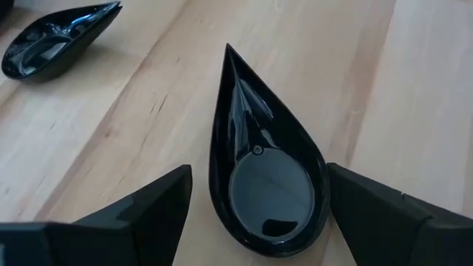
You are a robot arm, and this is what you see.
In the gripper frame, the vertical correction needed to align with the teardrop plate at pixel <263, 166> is 0.3 centimeters up.
